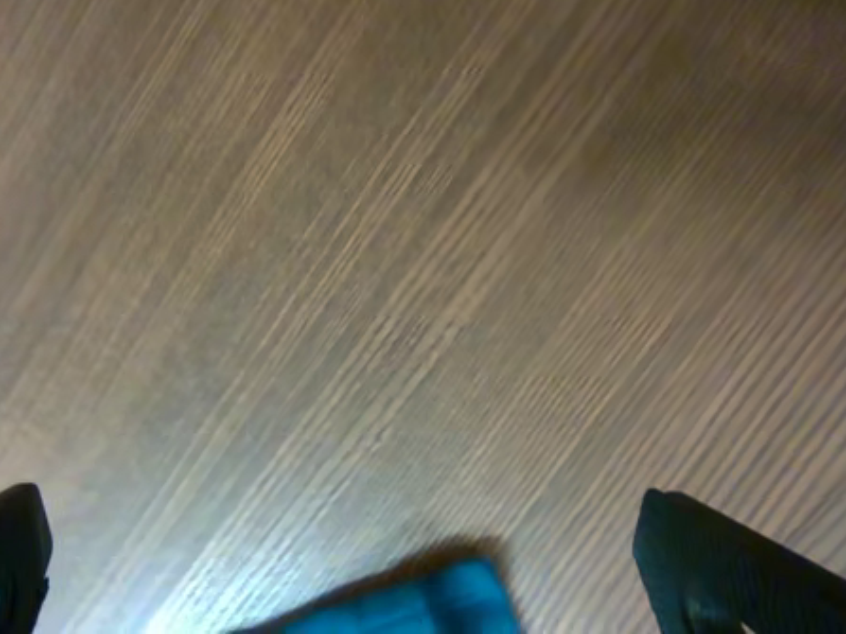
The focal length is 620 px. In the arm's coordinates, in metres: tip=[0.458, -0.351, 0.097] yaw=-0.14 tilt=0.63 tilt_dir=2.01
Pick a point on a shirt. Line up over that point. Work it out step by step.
Shirt: pixel (400, 602)
Where the gripper would land: (481, 431)
Offset right in the image ≈ -0.026 m
Offset up in the image ≈ -0.056 m
Image right, in the arm's axes = (cos(yaw), sin(yaw)) = (cos(-0.14), sin(-0.14)) = (0.990, -0.140)
Image up, in the arm's axes = (-sin(yaw), cos(yaw)) = (0.140, 0.990)
Move = offset right × image right + offset up × image up = -0.026 × (0.990, -0.140) + (-0.056) × (0.140, 0.990) = (-0.034, -0.052) m
New position = tip + move = (0.458, -0.351) + (-0.034, -0.052) = (0.424, -0.403) m
Length of the move = √((-0.034)² + (-0.052)²) = 0.062 m
Lined up to begin with (within 0.02 m)? 0.062 ≥ 0.02, so no
